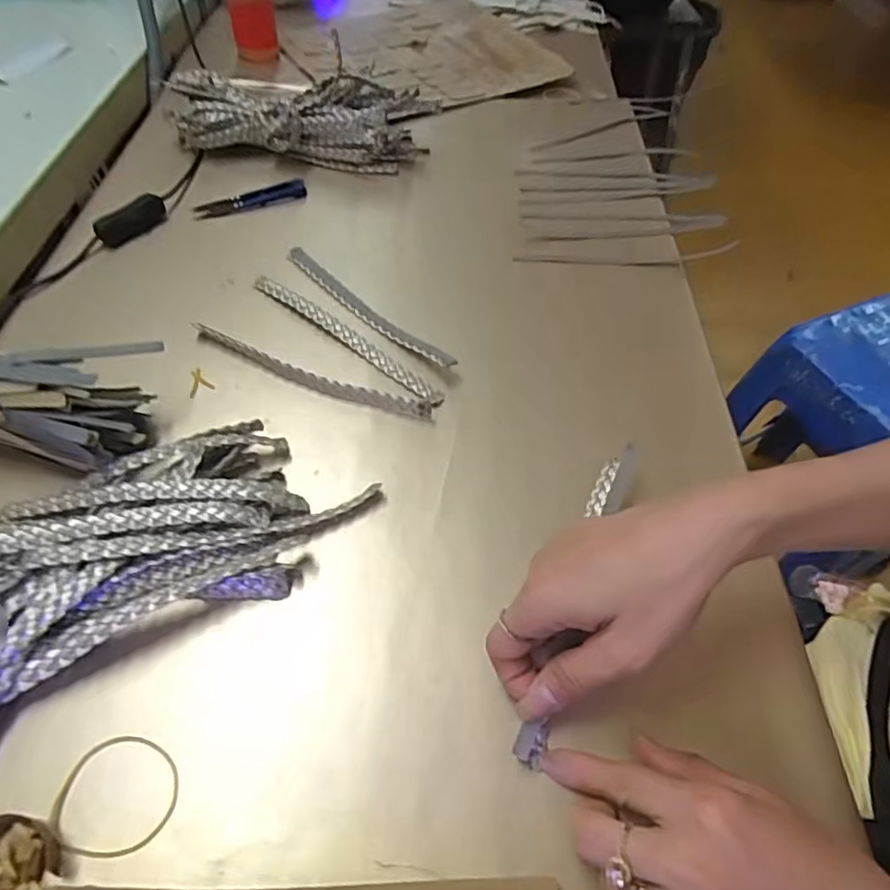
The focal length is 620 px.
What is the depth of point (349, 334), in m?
0.452
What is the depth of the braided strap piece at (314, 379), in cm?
43.1
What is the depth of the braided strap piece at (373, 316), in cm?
47.1
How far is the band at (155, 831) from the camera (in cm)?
27.7
